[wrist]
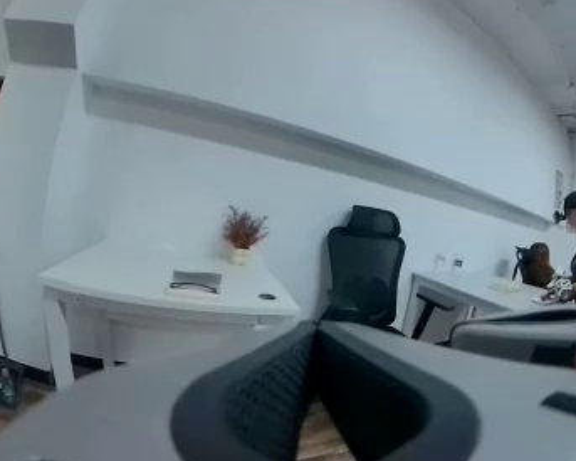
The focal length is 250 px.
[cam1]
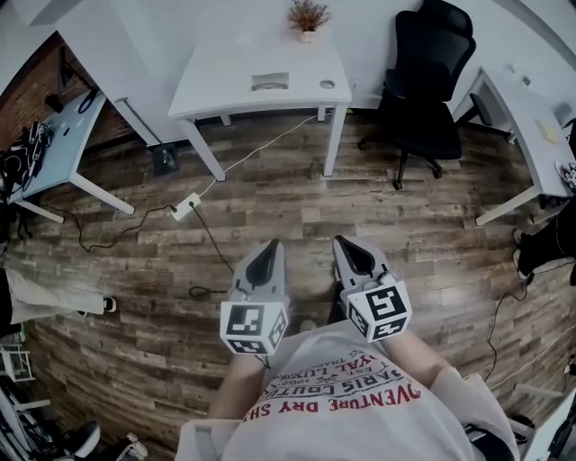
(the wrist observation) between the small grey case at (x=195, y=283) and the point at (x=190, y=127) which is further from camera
the point at (x=190, y=127)
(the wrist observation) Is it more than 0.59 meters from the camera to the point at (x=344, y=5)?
yes
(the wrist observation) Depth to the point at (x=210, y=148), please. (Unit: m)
1.204 meters
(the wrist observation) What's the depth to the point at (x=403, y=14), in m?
1.265 meters
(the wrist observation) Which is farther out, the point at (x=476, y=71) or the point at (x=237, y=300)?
the point at (x=476, y=71)
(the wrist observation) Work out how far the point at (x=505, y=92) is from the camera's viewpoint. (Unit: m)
1.752 meters
